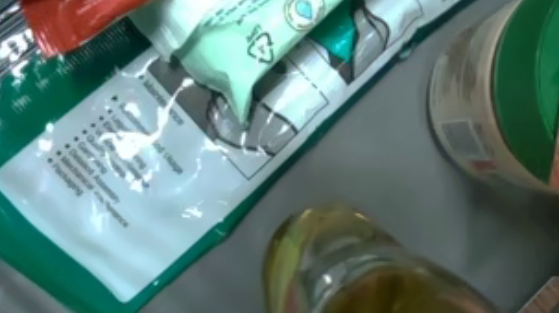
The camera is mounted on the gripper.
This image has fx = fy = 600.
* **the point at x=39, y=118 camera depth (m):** 0.20
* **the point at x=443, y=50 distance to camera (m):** 0.22
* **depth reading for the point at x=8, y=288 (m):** 0.22
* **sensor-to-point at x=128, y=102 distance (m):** 0.21
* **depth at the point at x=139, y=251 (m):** 0.21
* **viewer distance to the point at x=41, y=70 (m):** 0.20
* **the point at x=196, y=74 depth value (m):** 0.20
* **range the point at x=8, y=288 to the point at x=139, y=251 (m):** 0.05
